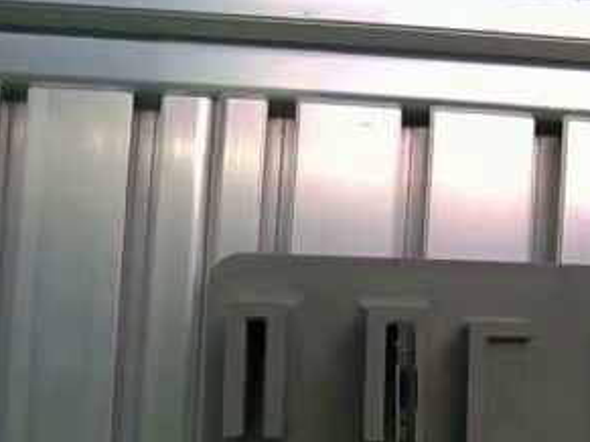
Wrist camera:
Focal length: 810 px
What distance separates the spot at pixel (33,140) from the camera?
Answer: ~9.6 inches.
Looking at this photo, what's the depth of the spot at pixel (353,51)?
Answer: ~9.6 inches.
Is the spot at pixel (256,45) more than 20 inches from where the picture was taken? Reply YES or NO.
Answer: NO.
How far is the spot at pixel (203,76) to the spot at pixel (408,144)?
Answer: ~2.5 inches.
